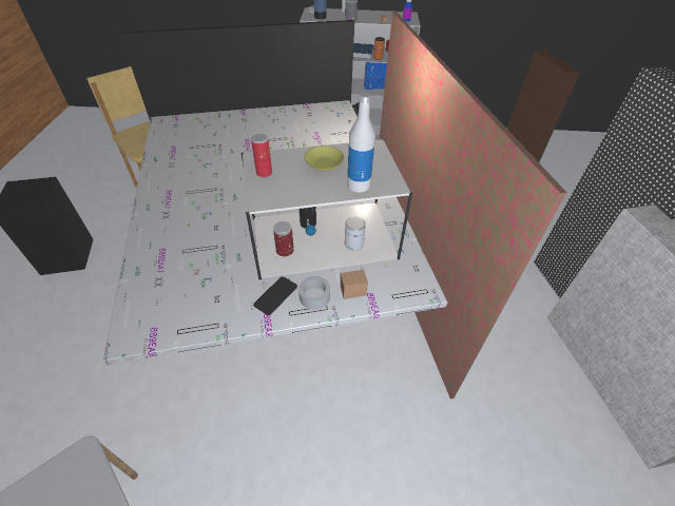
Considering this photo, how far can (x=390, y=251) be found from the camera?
5.013 feet

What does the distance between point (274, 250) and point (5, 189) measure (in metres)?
1.841

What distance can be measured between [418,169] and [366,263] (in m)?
0.770

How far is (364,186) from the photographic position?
1.270m

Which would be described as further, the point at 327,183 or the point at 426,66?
the point at 426,66

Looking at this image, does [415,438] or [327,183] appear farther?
[415,438]

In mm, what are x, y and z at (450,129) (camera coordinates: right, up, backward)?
(458, 500, -1636)

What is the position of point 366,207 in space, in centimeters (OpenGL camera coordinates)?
(12.2, 19.2, -169.9)

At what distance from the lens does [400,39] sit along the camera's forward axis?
2.027 m

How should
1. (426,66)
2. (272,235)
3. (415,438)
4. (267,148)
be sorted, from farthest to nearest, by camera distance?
1. (415,438)
2. (426,66)
3. (272,235)
4. (267,148)

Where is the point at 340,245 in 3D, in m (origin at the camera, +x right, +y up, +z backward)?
(0.010, 0.030, -1.546)

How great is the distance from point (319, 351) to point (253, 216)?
3.058 feet

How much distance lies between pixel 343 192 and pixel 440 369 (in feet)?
4.187

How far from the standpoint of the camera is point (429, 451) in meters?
1.875

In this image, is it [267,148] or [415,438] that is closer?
[267,148]

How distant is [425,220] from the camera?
2.036 meters

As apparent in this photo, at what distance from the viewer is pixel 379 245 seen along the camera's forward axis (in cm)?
154.9

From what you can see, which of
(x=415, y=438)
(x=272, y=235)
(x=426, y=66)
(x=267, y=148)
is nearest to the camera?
(x=267, y=148)

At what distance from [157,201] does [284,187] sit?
2.365ft

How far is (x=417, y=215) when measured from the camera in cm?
214.1

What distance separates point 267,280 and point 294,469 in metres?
0.954

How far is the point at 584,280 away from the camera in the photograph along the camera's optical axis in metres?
2.058

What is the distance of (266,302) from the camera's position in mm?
1358
